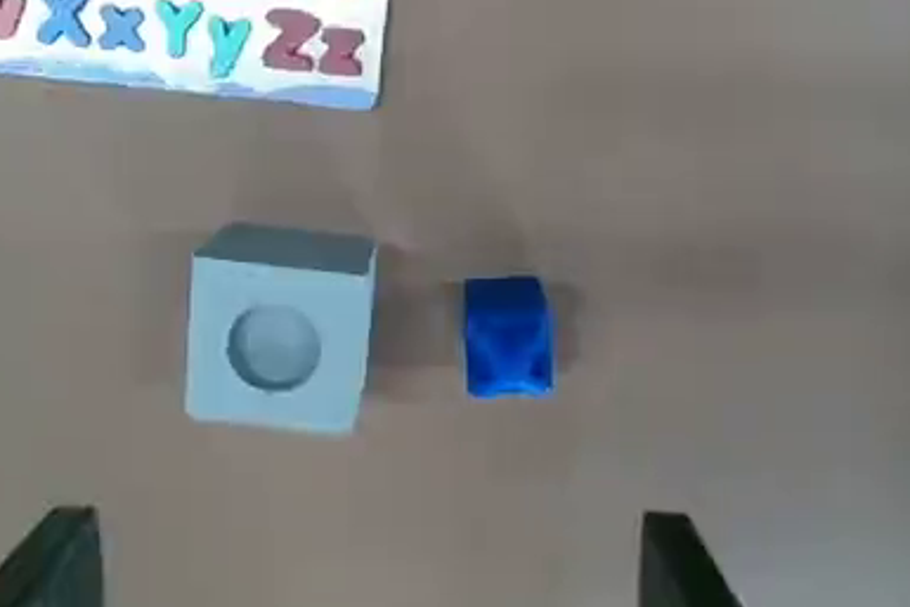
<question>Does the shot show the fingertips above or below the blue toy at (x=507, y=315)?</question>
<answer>The fingertips appear below the blue toy at (x=507, y=315) in the shot.</answer>
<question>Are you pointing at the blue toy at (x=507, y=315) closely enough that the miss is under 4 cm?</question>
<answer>no</answer>
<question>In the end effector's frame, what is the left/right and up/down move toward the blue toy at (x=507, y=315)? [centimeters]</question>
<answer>Shift 4.7 cm right and 3.9 cm down.</answer>
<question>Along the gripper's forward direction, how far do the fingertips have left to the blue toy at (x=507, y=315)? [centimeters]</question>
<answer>That'd be 33.6 cm.</answer>
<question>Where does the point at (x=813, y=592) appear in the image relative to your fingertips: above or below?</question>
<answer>The point at (x=813, y=592) appears below the fingertips in the image.</answer>
